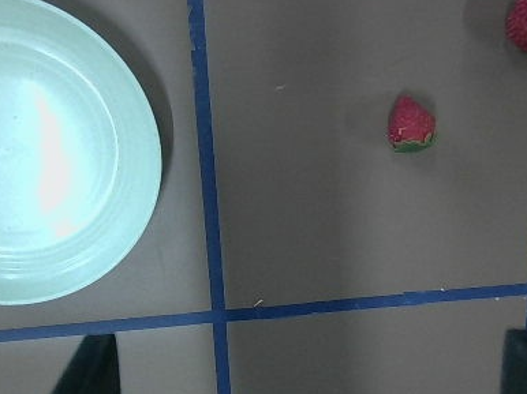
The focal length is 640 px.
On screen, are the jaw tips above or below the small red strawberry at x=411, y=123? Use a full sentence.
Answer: In the picture, the jaw tips are below the small red strawberry at x=411, y=123.
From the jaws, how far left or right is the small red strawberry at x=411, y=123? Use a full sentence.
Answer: To line the gripper up with the small red strawberry at x=411, y=123, it needs to move 8 centimetres right.
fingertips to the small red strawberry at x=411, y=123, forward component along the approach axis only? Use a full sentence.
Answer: The small red strawberry at x=411, y=123 lies ahead of the gripper tips, along the gripper axis, by 26 centimetres.
